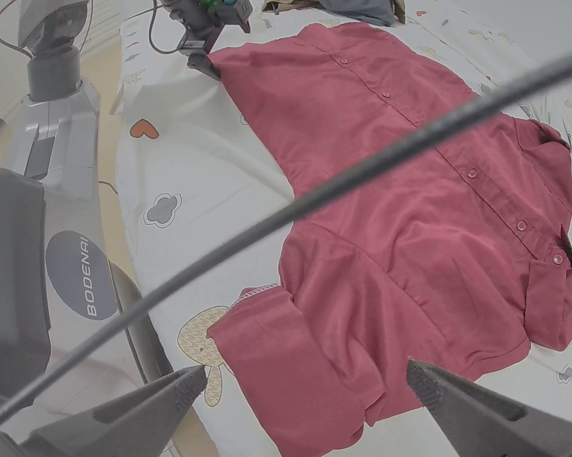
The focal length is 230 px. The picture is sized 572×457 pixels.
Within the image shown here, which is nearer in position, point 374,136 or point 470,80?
point 374,136

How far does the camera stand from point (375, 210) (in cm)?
21.1

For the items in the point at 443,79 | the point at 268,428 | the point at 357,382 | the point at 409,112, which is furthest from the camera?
the point at 443,79

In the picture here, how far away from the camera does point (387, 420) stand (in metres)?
0.138

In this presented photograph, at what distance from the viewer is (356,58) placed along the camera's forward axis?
35.9 centimetres

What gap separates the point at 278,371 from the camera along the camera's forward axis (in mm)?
126

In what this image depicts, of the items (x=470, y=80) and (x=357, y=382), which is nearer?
(x=357, y=382)

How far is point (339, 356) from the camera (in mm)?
149

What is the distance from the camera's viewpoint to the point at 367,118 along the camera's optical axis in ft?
0.928

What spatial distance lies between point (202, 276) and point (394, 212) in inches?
7.74

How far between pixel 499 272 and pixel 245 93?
403 mm

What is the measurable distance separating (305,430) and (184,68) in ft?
1.793

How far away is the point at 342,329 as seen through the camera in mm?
160

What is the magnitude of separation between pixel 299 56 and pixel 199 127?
8.94 inches

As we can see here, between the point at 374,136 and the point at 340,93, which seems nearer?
the point at 374,136

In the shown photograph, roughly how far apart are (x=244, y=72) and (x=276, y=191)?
0.832 feet

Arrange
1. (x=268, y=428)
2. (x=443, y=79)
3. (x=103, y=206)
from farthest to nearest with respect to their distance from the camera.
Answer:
1. (x=443, y=79)
2. (x=103, y=206)
3. (x=268, y=428)

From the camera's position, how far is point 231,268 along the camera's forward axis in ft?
0.676

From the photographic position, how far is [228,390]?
0.162 metres

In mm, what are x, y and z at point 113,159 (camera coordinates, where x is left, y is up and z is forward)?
(250, 105, 282)

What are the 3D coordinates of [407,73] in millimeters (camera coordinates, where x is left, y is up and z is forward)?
(-215, 296, 343)

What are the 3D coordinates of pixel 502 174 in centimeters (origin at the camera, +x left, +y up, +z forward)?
(-28.6, 8.3, 22.1)

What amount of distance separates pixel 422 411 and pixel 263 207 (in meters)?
0.251
